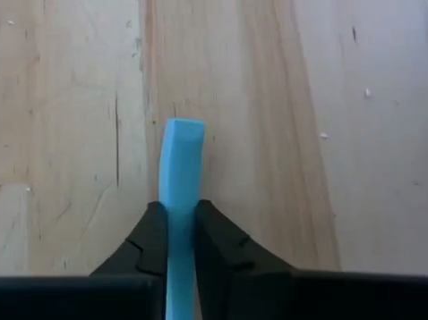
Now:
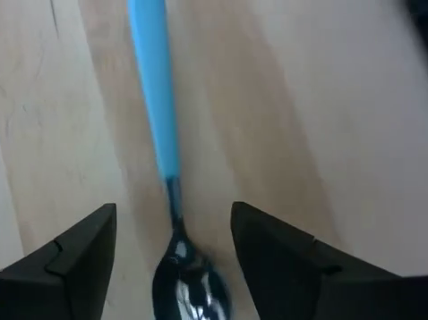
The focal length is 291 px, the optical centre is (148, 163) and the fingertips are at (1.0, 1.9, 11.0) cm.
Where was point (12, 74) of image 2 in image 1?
[56, 222]
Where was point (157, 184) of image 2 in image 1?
out of view
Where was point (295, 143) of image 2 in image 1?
out of view
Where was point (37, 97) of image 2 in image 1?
[80, 256]
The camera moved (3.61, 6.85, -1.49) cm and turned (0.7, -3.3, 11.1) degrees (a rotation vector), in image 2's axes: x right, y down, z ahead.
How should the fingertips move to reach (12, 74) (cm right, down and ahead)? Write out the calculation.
Match in image 1: (56, 222)
Lens distortion: small
With the camera's turn undone = (56, 222) rotated by (-0.7, 3.3, -11.1) degrees = (87, 240)
Parallax in y = 240 - 74 = 166 px
Pixels from centre = 240 - 163 = 77 px
Depth = (focal length · move down - pixels from centre · move ahead) / parallax = (291 · 6.85 - 77 · (-1.49)) / 166 = (1993.35 - (-114.73)) / 166 = 2108.08 / 166 = 12.7 cm
Right of the camera = (x - centre x) · depth / focal length = (12 - 148) · 12.7 / 291 = -5.9 cm
Down from the camera = (y - centre y) · depth / focal length = (74 - 163) · 12.7 / 291 = -3.9 cm
Offset = (right, down, depth) - fingertips = (-5.9, -3.9, 12.7) - (1.0, 1.9, 11.0) = (-6.9, -5.8, 1.7) cm
Between the fingers? no
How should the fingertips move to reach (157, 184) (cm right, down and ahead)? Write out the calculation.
Match in image 1: out of view, so can't triangulate
Depth by eye ≈ 11.9 cm
Right of the camera = (x - centre x) · depth / focal length = (157 - 148) · 11.9 / 291 = 0.4 cm
Down from the camera = (y - centre y) · depth / focal length = (184 - 163) · 11.9 / 291 = 0.9 cm
Offset = (right, down, depth) - fingertips = (0.4, 0.9, 11.9) - (1.0, 1.9, 11.0) = (-0.6, -1.0, 0.9) cm
Between the fingers? maybe
